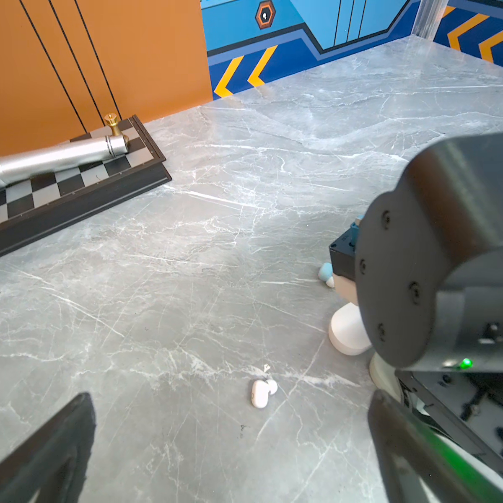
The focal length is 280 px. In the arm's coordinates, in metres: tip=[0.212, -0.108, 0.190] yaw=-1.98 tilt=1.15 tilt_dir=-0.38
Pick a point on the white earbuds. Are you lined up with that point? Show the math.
White earbuds: pixel (260, 391)
Spot straight below the gripper: (248, 456)
Gap right in the picture ~ 0.014 m
Gap up in the picture ~ 0.044 m
Picture right, in the arm's axes = (cos(yaw), sin(yaw)) = (cos(-1.98), sin(-1.98)) = (-0.398, -0.917)
Picture up, in the arm's axes = (-sin(yaw), cos(yaw)) = (0.917, -0.398)
Move = gap right * picture right + gap up * picture up = 0.014 * (-0.398, -0.917) + 0.044 * (0.917, -0.398) = (0.035, -0.030) m
New position = tip + move = (0.212, -0.108) + (0.035, -0.030) = (0.247, -0.138) m
Length of the move = sqrt(0.035**2 + (-0.030)**2) = 0.046 m
Lined up (within 0.02 m)? 0.046 >= 0.02, so no
